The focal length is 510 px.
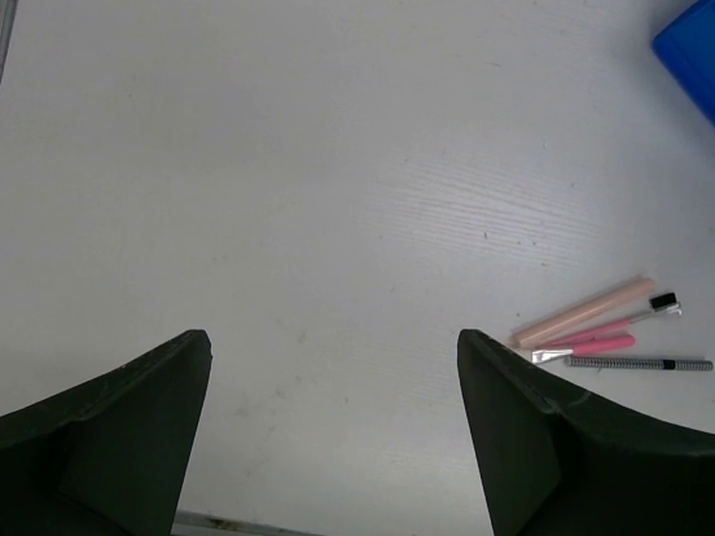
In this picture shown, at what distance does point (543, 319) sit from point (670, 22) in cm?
28.5

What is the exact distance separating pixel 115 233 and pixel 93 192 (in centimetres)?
3.8

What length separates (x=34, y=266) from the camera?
403mm

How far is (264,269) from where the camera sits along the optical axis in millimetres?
418

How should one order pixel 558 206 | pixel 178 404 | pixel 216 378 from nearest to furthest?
pixel 178 404, pixel 216 378, pixel 558 206

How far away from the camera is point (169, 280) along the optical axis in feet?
1.350

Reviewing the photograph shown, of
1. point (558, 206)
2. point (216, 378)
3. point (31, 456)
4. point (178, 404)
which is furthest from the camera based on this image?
point (558, 206)

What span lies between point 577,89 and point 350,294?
26.5cm

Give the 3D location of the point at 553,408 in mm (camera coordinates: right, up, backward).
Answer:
(33, -24, -85)

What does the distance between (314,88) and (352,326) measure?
0.662 feet

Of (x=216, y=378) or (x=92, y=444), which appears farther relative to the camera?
(x=216, y=378)

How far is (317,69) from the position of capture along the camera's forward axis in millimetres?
428

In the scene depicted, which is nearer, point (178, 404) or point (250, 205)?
point (178, 404)

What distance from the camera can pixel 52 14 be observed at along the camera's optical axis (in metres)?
0.411

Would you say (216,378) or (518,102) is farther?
(518,102)

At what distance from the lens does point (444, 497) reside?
1.389ft

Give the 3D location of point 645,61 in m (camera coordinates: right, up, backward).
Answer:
(0.253, 0.181, -0.451)

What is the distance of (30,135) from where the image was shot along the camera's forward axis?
0.406 metres

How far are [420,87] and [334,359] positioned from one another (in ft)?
0.789

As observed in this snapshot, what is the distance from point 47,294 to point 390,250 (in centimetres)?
28.2

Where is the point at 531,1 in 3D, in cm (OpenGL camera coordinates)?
(15.1, 23.0, -44.5)

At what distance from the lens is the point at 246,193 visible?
0.419m

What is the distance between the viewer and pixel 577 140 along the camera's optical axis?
1.456 ft
